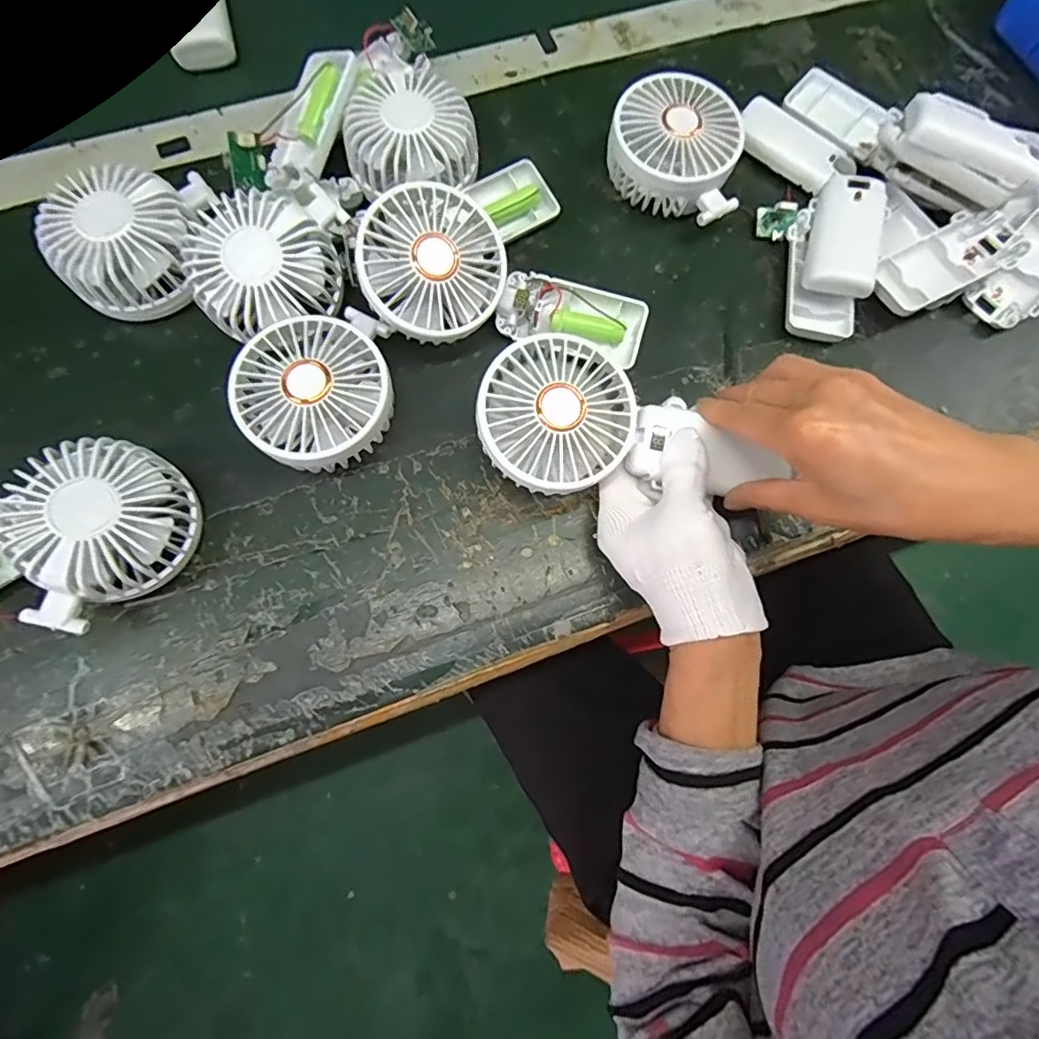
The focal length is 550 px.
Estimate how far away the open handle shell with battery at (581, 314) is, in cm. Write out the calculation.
Edges: (499, 300), (641, 337)
Physical size ≈ 9.7 cm
Size in pixels = sqrt((641 - 499)^2 + (337 - 300)^2) = 147 px
Depth = focal length * physical size / size in pixels = 550 * 9.7 / 147 = 36.3 cm
